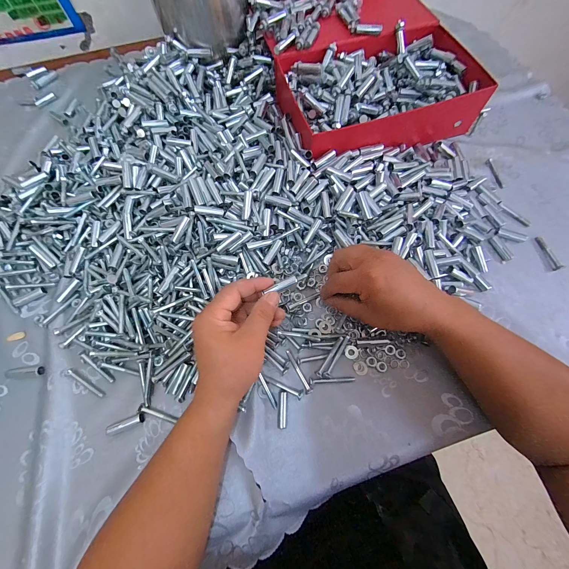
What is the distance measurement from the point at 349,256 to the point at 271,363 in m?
0.163

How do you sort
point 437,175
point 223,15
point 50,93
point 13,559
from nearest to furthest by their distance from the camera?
point 13,559, point 437,175, point 223,15, point 50,93

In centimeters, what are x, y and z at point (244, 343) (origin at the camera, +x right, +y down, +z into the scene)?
(-3.7, 5.5, 24.0)

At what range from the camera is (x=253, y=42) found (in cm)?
46.1

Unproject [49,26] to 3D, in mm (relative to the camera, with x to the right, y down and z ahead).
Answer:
(-466, -510, 512)

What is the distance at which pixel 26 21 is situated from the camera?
19.51 inches

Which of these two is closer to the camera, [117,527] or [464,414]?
[117,527]

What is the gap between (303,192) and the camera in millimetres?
373

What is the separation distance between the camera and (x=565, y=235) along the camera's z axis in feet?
1.239

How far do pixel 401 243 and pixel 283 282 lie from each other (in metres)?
0.178

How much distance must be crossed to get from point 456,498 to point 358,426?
1047mm

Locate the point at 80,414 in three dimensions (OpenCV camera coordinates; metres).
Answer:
(-0.243, 0.155, 0.308)

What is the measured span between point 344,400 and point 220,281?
220mm

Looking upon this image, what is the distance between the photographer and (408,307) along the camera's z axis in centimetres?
26.0

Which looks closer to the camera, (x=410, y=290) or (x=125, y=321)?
(x=410, y=290)

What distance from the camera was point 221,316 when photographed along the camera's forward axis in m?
0.246

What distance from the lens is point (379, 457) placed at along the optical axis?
0.292m

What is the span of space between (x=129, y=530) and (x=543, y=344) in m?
0.493

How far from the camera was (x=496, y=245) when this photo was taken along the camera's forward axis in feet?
1.234

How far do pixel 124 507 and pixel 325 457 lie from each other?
7.80 inches

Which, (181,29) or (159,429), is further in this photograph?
(181,29)

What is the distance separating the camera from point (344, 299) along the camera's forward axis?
0.305 meters

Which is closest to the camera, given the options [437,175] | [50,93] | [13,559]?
[13,559]
